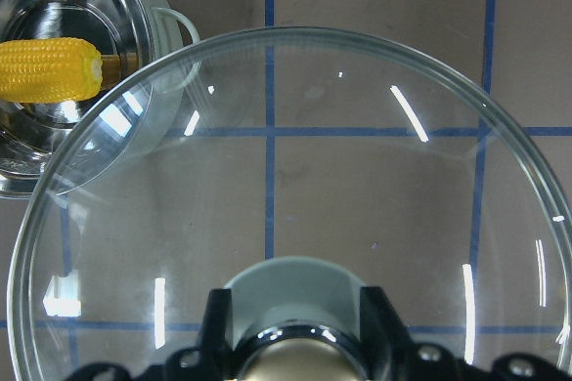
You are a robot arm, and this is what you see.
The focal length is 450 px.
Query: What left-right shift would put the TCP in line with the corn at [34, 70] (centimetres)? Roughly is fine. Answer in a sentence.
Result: The sideways correction needed to align the end effector with the corn at [34, 70] is 19 centimetres left.
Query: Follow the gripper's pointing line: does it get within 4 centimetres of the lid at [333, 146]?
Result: nope
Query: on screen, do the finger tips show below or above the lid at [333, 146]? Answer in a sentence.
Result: The finger tips appear below the lid at [333, 146] in the image.
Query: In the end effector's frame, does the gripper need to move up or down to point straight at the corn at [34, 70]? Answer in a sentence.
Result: For pointing at the corn at [34, 70], the required vertical shift in the gripper frame is up.
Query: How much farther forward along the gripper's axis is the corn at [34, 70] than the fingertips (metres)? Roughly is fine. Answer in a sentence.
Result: For the fingertips to be even with the corn at [34, 70], the arm must advance 0.20 metres.
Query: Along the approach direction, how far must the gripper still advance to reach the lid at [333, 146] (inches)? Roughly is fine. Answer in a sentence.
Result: Along the tool axis, the lid at [333, 146] sits beyond the tool tip by 14 inches.
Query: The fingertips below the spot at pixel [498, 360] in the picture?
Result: Nope.
